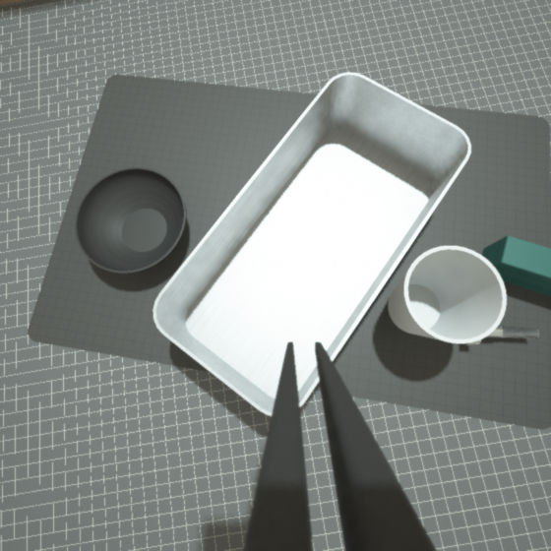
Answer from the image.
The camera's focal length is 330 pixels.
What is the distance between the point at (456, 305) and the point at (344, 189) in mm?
179
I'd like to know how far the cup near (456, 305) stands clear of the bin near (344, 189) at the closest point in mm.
10
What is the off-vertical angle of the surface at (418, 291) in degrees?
90
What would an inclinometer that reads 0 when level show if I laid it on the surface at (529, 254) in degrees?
0
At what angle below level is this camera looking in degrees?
77
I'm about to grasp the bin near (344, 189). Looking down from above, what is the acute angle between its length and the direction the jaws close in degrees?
54
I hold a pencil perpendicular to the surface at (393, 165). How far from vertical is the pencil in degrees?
0
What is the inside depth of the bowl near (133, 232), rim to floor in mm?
36
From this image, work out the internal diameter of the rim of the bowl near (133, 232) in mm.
120
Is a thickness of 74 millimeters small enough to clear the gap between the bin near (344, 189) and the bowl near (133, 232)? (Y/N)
N
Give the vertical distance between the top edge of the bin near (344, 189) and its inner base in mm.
84
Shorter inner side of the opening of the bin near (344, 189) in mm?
152
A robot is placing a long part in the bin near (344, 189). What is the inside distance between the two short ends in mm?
314
